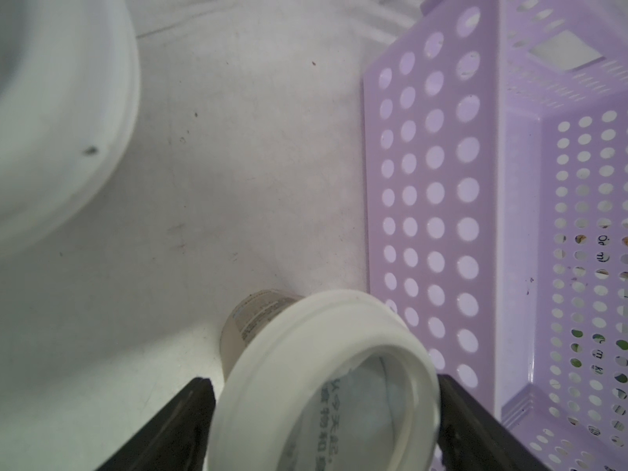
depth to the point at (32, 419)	9.2 centimetres
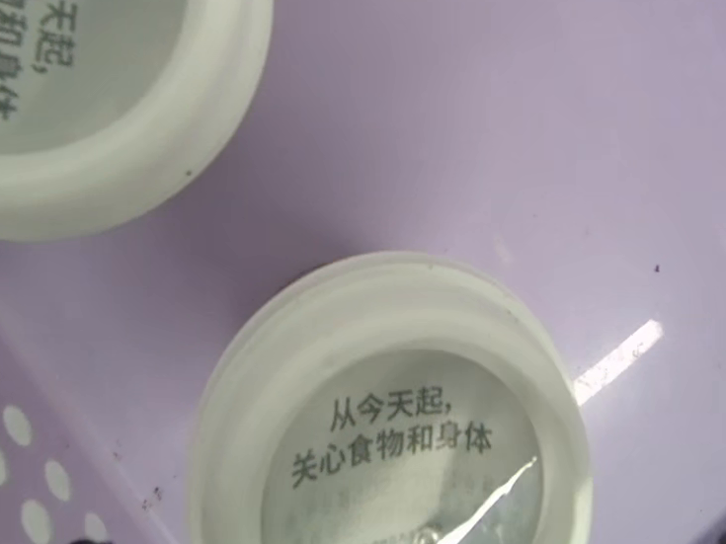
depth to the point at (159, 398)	17.4 centimetres
